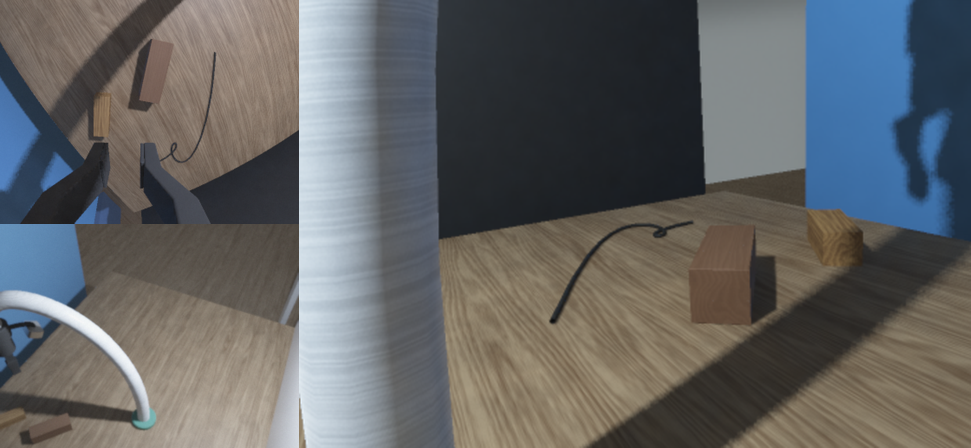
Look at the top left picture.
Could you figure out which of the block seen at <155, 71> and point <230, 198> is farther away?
point <230, 198>
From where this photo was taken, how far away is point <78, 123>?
~46.2 cm
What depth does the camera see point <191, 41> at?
~41.3 cm
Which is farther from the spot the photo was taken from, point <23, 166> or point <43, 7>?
point <23, 166>
